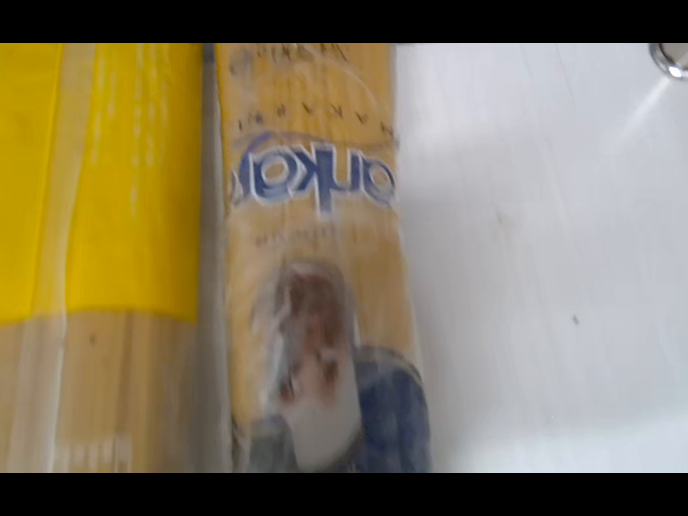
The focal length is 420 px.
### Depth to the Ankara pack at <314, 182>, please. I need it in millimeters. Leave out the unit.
142

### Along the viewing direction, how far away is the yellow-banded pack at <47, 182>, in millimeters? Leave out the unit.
144

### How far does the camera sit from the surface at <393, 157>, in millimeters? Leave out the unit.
157

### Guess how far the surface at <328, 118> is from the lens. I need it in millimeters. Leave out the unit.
150

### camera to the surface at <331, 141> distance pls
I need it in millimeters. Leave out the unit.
147

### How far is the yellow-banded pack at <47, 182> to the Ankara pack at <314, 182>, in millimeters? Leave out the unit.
78

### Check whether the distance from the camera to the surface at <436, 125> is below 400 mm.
Yes

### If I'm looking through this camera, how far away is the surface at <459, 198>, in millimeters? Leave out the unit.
174

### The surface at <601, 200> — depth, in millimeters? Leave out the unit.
170

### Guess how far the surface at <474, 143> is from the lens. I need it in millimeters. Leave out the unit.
182

